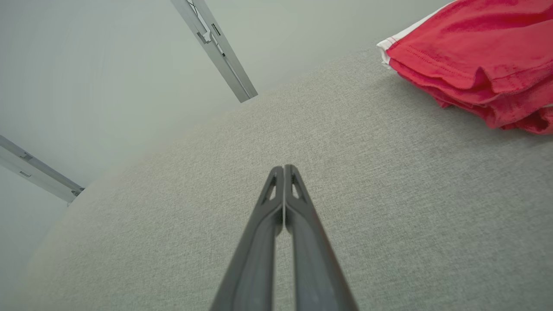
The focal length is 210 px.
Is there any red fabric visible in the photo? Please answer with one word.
Yes
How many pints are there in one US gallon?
There are eight pints in one US gallon.
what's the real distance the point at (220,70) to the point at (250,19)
About 0.186 meters.
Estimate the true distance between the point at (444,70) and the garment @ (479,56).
About 0.026 meters.
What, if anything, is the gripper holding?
The gripper is not holding anything.
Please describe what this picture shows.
The picture shows a closed grey gripper above a light grey textured surface, with folded red fabric at the upper right and a pale wall bearing metal strips in the background.
